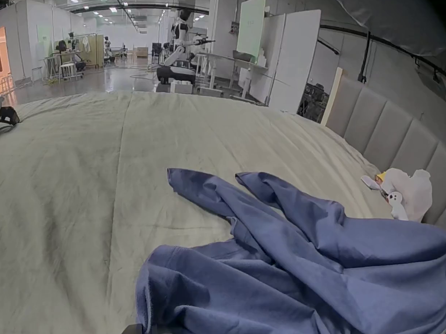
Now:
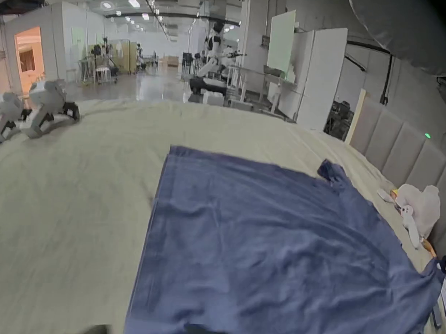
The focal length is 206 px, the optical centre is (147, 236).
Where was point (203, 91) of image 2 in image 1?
[170, 80]
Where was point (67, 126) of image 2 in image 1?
[2, 134]
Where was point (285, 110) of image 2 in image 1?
[256, 94]
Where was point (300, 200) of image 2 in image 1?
[267, 203]
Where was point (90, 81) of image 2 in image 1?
[56, 77]
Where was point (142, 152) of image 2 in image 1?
[65, 159]
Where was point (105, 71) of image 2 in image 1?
[70, 67]
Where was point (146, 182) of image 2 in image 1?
[56, 202]
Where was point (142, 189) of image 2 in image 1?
[48, 214]
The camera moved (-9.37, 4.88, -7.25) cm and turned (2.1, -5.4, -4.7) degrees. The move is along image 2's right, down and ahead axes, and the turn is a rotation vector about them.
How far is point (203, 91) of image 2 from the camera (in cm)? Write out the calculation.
In image 1: (170, 80)
Lens distortion: too large to triangulate
Estimated depth: about 299.5 cm
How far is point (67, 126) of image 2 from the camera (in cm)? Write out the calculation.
In image 1: (2, 134)
Lens distortion: too large to triangulate
Estimated depth: about 58.2 cm
